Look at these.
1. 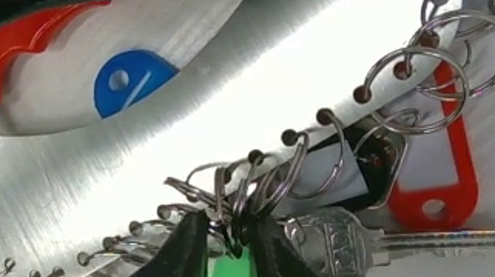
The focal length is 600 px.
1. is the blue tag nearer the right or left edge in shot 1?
left
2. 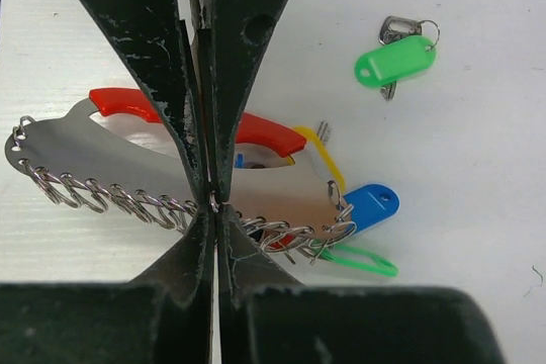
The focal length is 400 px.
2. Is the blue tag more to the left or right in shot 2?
right
